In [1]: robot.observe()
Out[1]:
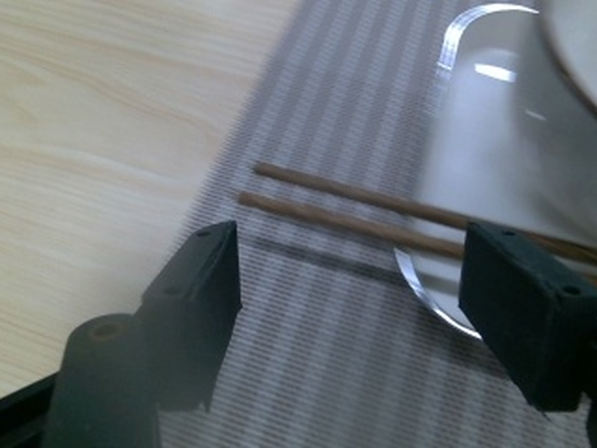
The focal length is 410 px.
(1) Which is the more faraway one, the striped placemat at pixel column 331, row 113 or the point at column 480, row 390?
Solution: the striped placemat at pixel column 331, row 113
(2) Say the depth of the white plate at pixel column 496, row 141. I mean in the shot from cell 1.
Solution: approx. 6.6 inches
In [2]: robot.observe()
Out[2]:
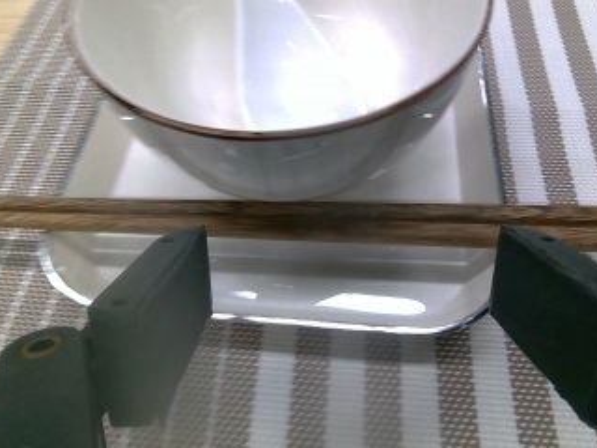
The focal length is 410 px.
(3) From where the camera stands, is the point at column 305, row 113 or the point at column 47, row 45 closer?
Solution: the point at column 305, row 113
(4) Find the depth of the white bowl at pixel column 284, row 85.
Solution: approx. 5.6 inches
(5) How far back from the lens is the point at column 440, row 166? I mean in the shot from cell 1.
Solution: approx. 6.4 inches
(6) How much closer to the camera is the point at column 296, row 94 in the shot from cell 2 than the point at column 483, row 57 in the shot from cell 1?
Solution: 1.8 inches
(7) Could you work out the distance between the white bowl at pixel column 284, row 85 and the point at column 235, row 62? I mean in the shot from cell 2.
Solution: approx. 0.7 inches
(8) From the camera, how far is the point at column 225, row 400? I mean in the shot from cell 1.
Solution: approx. 5.1 inches
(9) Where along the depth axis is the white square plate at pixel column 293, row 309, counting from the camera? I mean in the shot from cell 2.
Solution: approx. 5.4 inches
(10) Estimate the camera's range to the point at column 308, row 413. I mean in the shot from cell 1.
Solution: approx. 5.0 inches
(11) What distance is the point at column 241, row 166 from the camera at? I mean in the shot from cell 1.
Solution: approx. 6.6 inches
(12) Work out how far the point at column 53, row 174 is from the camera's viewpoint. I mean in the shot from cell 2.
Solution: approx. 6.7 inches
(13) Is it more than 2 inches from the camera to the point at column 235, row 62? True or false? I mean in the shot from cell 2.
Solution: true
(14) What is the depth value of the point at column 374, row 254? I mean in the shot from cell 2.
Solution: approx. 5.7 inches
